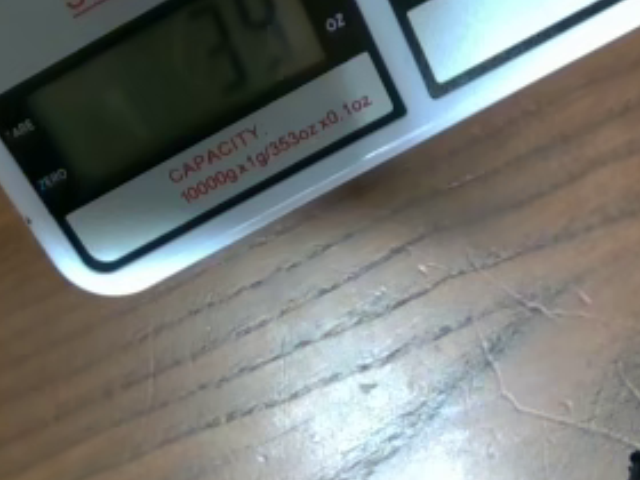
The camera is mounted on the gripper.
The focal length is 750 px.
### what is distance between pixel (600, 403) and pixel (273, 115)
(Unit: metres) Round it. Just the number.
0.10

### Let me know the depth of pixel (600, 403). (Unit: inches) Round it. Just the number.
7

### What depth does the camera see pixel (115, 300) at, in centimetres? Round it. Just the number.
16

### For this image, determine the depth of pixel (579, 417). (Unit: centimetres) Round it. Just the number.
18

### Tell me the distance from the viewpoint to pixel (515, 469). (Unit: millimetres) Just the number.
180

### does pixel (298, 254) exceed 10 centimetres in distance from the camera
yes

